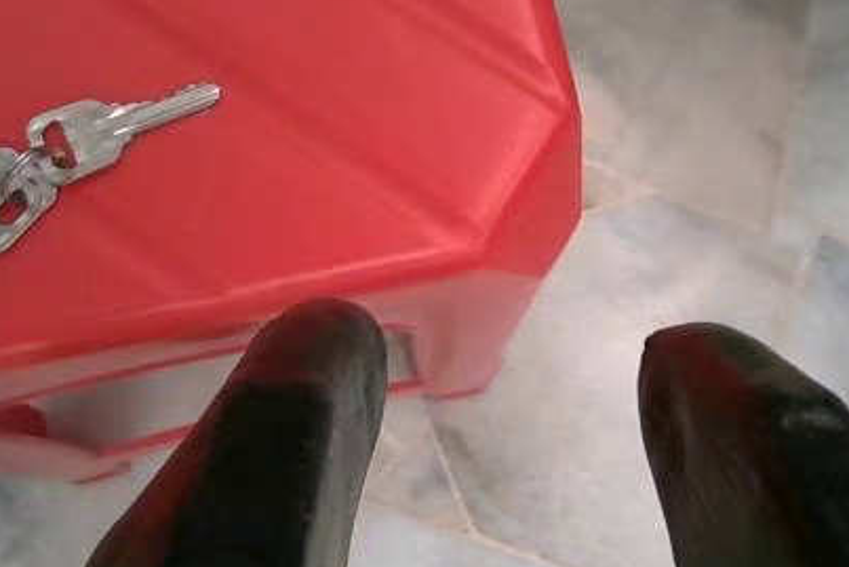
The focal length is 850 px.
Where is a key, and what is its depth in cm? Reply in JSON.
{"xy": [100, 129], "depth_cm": 20.9}
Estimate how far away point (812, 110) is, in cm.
75.2
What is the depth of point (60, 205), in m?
0.207
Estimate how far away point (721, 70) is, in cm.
73.7
